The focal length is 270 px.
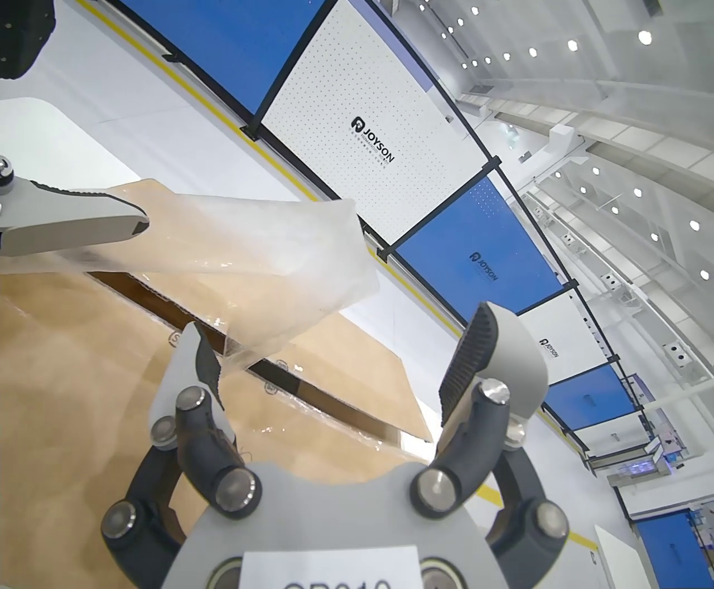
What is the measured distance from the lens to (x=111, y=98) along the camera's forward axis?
130.6 centimetres

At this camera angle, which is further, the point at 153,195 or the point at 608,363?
the point at 608,363

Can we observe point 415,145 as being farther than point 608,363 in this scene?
No

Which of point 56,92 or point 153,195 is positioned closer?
point 153,195

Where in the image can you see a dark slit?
[313,392]

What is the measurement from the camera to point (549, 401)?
3.39 metres

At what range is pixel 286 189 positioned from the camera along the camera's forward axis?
2.01 m

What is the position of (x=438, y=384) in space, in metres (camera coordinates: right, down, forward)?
(0.701, 0.651, 2.000)

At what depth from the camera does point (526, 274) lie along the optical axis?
2.53 metres

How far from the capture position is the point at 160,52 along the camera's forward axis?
1.84 metres

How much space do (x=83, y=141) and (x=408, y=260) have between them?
250.8 centimetres

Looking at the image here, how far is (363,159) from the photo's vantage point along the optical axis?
2.12 m

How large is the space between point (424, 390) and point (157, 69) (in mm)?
2829

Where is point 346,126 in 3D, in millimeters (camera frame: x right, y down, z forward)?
(22, -1283, 1982)

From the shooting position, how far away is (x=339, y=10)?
1.54m

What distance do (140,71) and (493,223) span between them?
278.8cm

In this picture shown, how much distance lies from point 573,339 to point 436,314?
1585 mm

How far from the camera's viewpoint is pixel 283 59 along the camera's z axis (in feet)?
5.76
